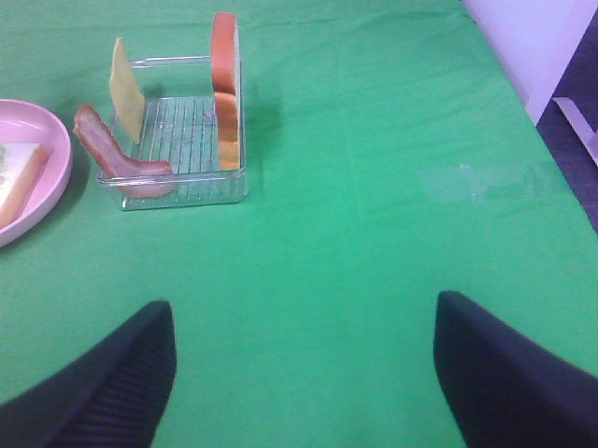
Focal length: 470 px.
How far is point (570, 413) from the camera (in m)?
0.067
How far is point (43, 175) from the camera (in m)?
0.478
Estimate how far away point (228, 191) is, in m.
0.463
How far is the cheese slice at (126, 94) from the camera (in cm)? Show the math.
Real size ≈ 9.2 cm
Endpoints: (113, 51), (140, 136)
Size in the image = √((140 − 113)² + (136 − 51)²) = 89 px
Distance from the camera = focal length × real size / size in the image = 470 × 9.2 / 89 = 48.6 cm
